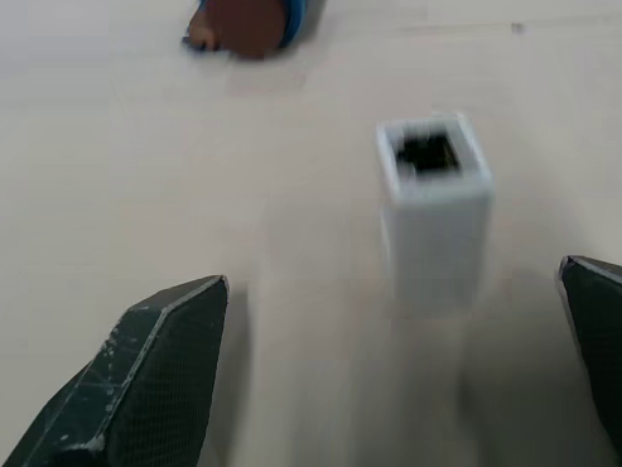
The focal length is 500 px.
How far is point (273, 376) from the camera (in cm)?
9.7
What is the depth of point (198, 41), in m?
0.17
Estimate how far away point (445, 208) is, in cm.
8.6
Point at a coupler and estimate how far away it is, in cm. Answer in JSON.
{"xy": [435, 202], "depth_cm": 8.5}
